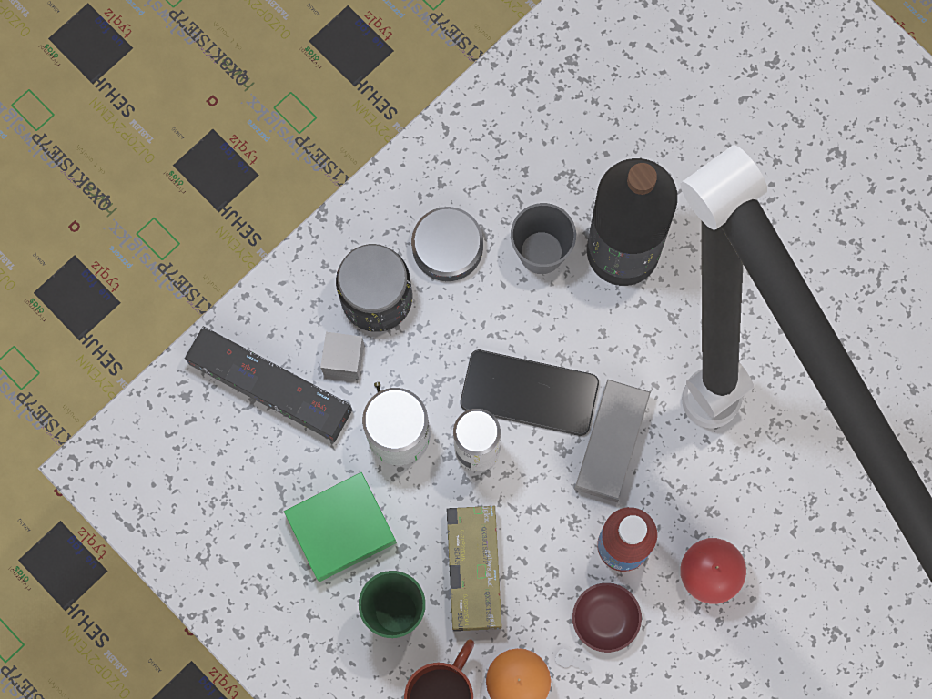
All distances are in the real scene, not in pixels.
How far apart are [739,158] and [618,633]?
0.762 metres

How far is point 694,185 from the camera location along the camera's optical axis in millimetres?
1795

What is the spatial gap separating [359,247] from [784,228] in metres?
0.514

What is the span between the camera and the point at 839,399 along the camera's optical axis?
72.49 inches

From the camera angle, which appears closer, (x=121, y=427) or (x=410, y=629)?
(x=410, y=629)

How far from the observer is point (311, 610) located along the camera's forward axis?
2389 millimetres

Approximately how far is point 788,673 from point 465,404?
48.5 cm

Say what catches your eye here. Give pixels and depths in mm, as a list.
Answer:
- bottle (627, 539): 2238 mm

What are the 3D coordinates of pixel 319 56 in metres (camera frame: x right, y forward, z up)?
(-0.232, 3.261, 0.462)

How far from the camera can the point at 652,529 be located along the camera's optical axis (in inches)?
89.69

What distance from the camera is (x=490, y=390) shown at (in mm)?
2430

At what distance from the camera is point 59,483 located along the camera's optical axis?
2.421 metres

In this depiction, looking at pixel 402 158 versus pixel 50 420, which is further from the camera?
pixel 50 420

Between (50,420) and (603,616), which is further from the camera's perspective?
(50,420)

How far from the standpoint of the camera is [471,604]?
7.714 feet

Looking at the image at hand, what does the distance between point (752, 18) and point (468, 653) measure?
2.793ft

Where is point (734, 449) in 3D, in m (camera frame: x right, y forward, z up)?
(0.315, 2.422, -0.117)

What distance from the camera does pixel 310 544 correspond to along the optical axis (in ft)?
7.771
